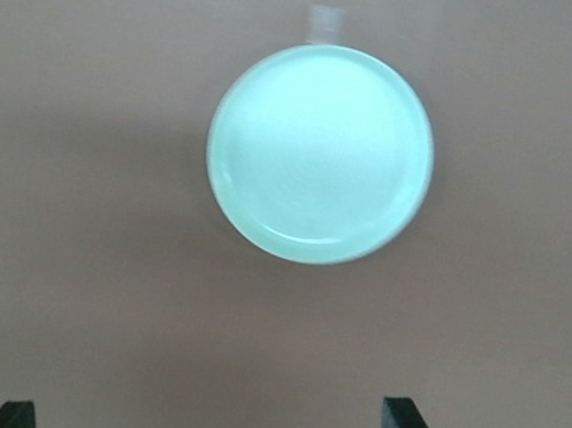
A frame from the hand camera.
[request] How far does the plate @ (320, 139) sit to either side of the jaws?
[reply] 7cm to the right
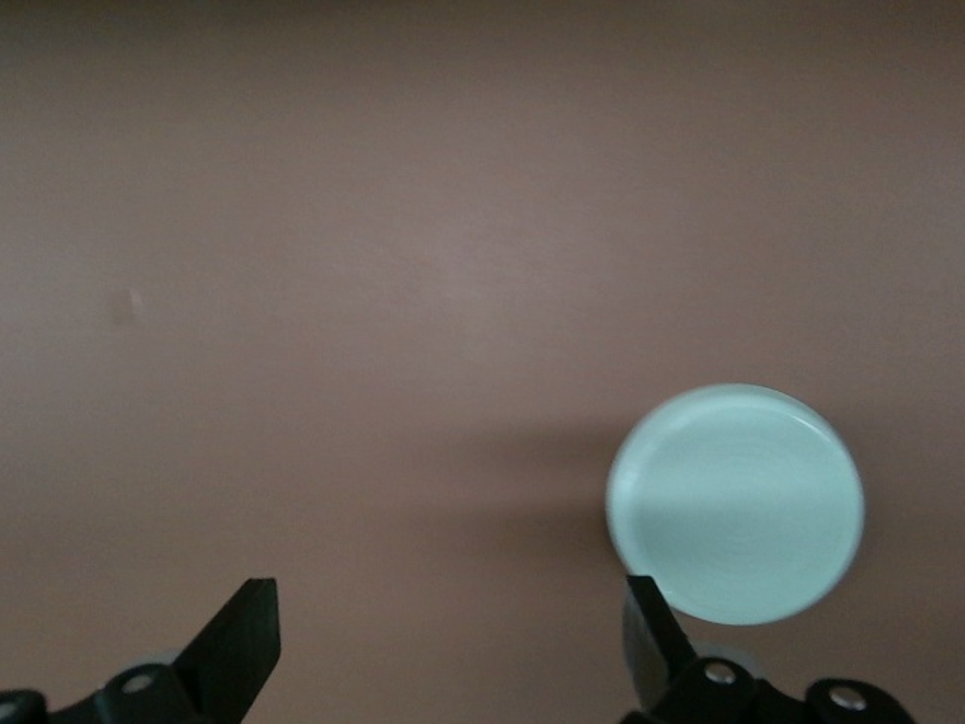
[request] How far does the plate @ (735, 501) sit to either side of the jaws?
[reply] 18cm to the right
